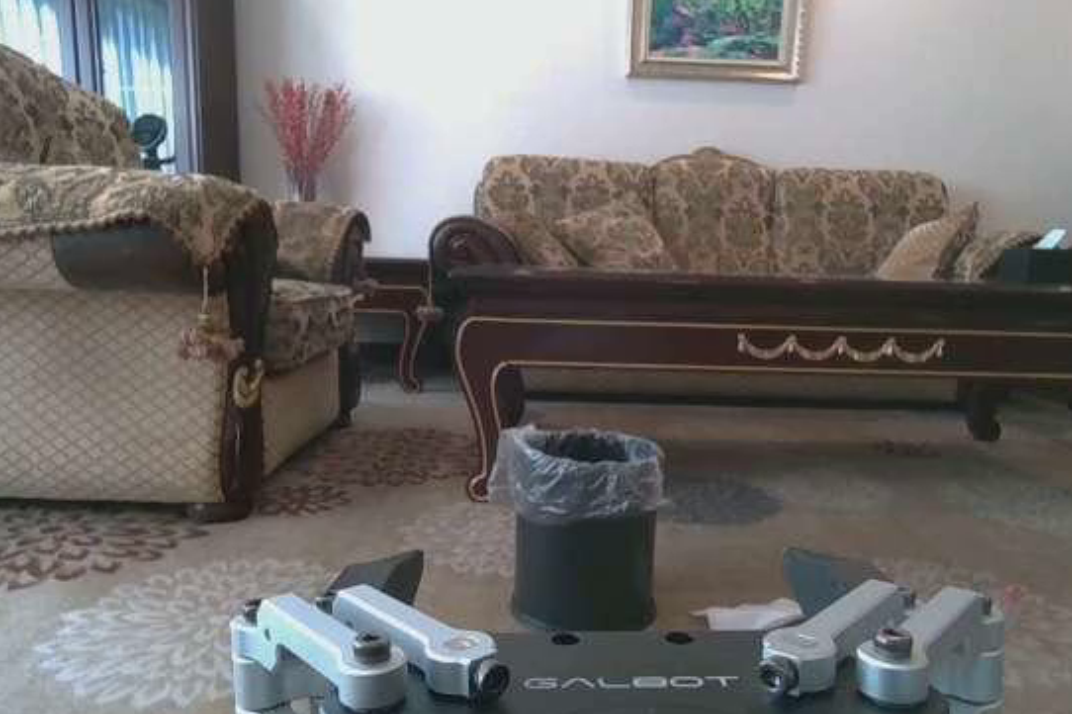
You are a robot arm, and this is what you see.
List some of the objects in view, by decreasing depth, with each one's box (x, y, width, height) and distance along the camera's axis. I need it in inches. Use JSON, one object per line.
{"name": "red flower bouquet", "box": [263, 77, 91, 123], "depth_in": 137.1}
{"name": "floral patterned sofa", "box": [429, 148, 609, 254], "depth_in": 133.7}
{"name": "wooden side table", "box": [356, 257, 85, 135], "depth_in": 114.2}
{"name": "black trash can", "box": [491, 427, 172, 204], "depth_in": 42.6}

